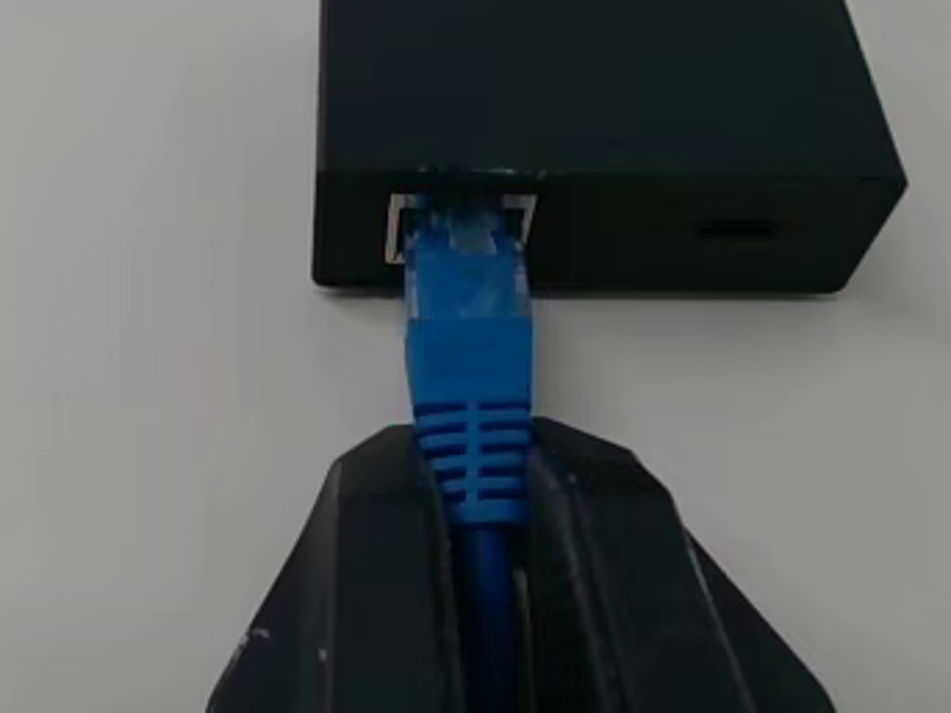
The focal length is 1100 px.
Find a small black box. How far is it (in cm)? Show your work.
Location: (622, 56)
Opposite edges: (320, 81), (874, 92)
Size in pixels = sqrt((874 - 320)^2 + (92 - 81)^2) = 554 px
Real size: about 5.3 cm
Distance from the camera = focal length * real size / size in pixels = 1100 * 5.3 / 554 = 10.5 cm
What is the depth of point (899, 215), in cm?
12.1
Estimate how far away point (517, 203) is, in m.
0.100
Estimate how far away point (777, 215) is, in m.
0.102
